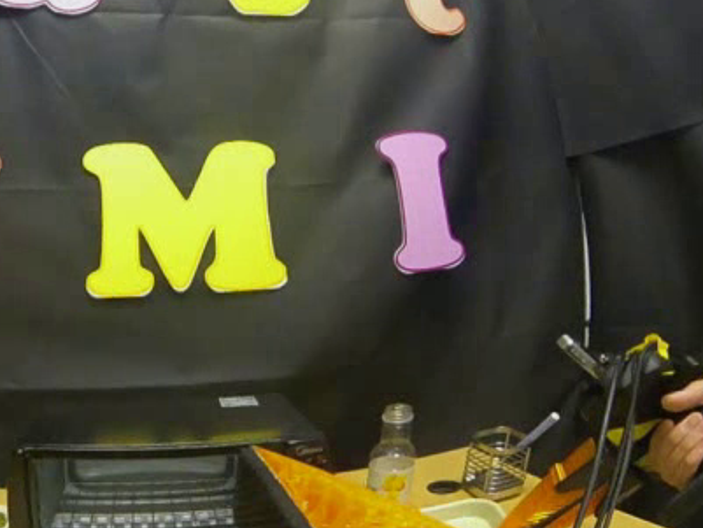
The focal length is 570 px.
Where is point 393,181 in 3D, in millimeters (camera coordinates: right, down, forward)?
(82, -165, 1022)

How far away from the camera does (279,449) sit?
1.742 ft

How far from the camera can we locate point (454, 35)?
1108 mm

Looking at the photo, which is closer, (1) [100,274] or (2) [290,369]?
(1) [100,274]

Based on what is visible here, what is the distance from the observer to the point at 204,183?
35.64 inches

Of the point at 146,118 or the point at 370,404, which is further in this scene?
the point at 370,404

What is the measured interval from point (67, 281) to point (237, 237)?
293mm

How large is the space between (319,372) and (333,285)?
17.1 centimetres

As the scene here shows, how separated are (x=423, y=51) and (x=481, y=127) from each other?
20.6 centimetres

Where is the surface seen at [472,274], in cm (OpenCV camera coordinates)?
(24.4, 2.6, 110.0)

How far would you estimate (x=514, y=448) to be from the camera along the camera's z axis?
73.0 cm

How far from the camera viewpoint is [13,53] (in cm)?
77.4

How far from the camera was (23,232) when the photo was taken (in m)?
0.77

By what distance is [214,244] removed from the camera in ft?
2.98

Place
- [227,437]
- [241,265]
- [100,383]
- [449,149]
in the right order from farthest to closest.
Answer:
[449,149] > [241,265] > [100,383] > [227,437]

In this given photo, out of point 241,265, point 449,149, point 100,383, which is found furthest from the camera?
point 449,149

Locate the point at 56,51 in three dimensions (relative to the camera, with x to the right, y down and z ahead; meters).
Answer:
(-0.487, -0.428, 0.811)

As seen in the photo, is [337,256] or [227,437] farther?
[337,256]

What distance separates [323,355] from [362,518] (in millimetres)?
857

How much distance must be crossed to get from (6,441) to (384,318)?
68.6cm

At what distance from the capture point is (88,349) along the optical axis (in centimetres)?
79.7

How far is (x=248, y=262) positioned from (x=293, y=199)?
0.489 ft

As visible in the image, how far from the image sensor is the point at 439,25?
3.590 ft
